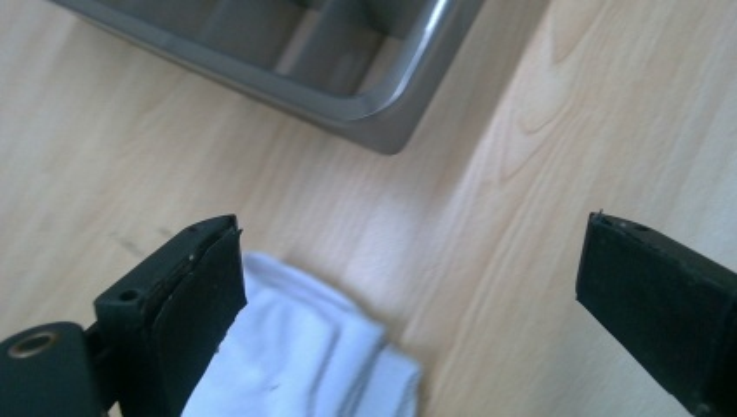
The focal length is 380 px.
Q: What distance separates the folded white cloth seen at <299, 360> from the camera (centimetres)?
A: 17.2
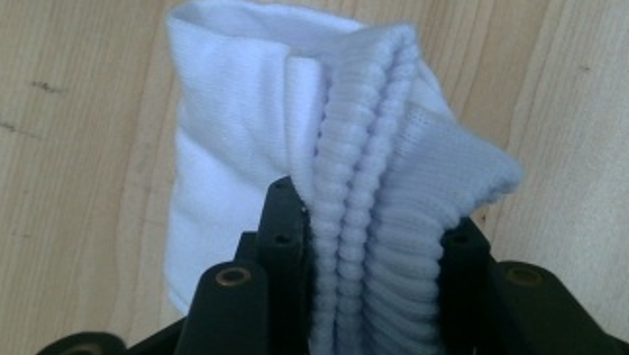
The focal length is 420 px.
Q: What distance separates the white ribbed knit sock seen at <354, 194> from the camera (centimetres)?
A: 8.8
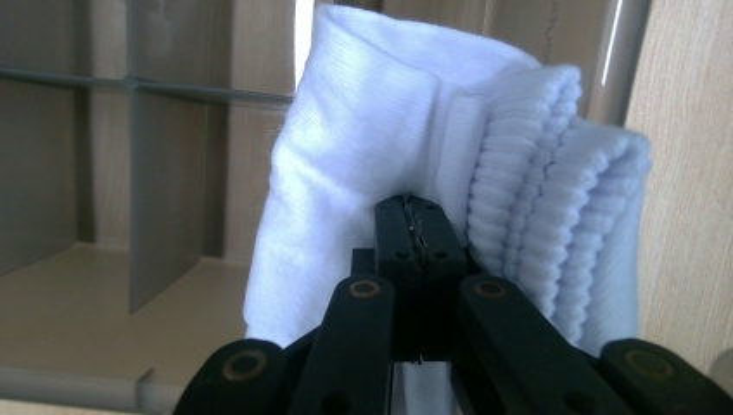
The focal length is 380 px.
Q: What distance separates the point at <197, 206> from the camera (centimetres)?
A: 15.9
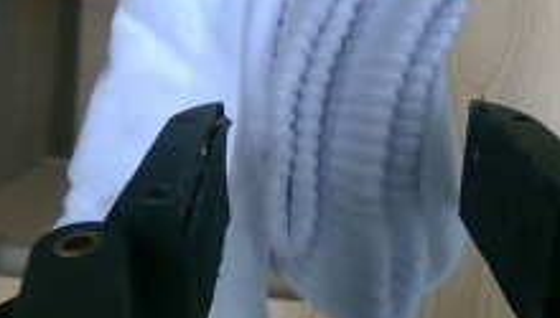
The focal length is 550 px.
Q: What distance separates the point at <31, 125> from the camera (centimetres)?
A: 20.2
